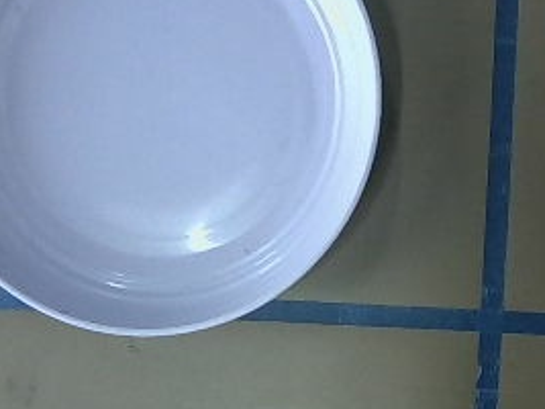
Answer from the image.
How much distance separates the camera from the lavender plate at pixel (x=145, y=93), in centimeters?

42.8 centimetres

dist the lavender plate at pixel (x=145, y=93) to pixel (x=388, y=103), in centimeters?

10.7 centimetres

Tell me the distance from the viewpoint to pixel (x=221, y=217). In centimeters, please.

42.4 centimetres

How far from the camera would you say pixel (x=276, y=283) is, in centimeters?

40.0 centimetres

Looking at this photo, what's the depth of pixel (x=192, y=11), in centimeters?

42.3 centimetres

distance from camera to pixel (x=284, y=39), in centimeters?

41.7 centimetres

